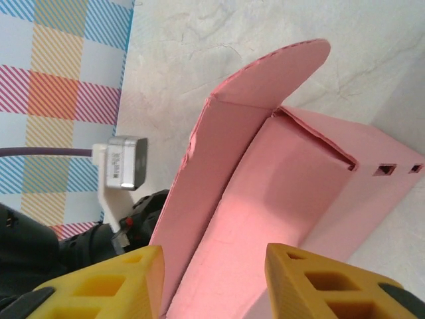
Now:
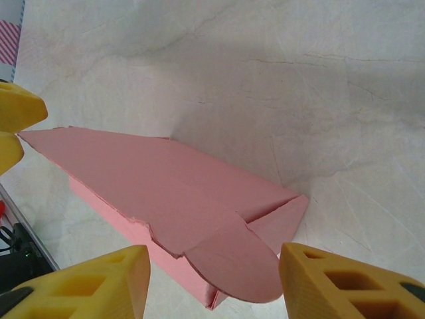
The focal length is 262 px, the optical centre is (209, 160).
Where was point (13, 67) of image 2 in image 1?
[113, 127]
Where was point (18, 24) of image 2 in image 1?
[119, 88]
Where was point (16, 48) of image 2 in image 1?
[116, 110]
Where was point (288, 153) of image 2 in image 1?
out of view
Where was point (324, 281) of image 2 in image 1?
on the gripper
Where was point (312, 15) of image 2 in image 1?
out of view
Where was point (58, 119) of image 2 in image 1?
[156, 183]
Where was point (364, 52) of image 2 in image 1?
out of view
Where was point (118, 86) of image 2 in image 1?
hidden
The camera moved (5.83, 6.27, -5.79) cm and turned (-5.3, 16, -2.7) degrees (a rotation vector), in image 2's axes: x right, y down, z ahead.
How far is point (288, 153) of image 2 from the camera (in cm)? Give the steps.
In image 1: out of view, so can't triangulate
Depth by eye ≈ 20.7 cm
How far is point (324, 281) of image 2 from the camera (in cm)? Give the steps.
In image 1: it moves with the camera, so can't triangulate
Depth by eye ≈ 6.4 cm
